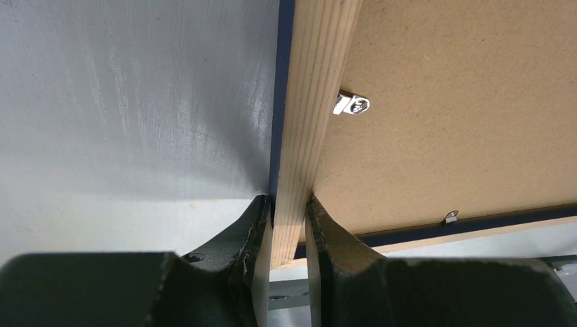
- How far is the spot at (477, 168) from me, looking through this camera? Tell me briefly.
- Depth: 6.0 inches.
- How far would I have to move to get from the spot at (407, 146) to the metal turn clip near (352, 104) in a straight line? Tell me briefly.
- roughly 1.6 inches
